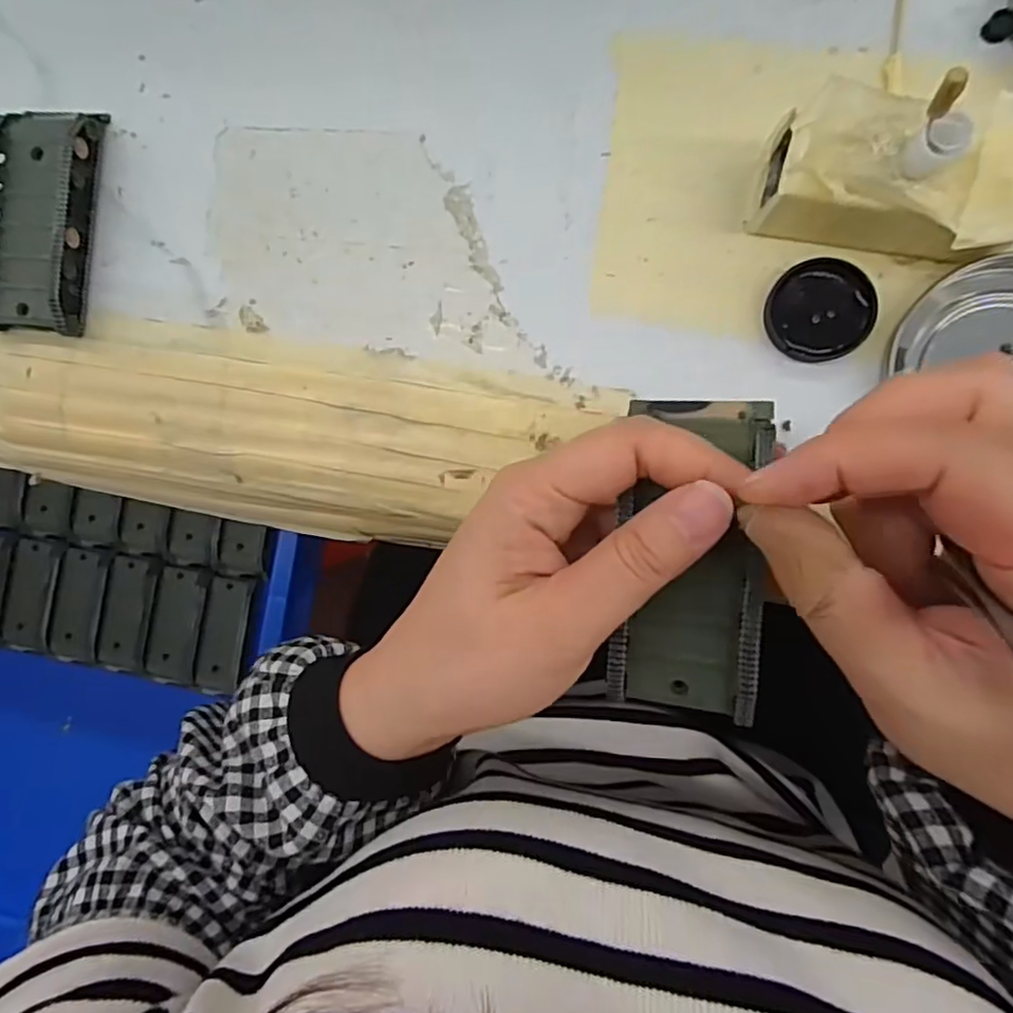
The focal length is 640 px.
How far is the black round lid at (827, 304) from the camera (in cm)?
23.4
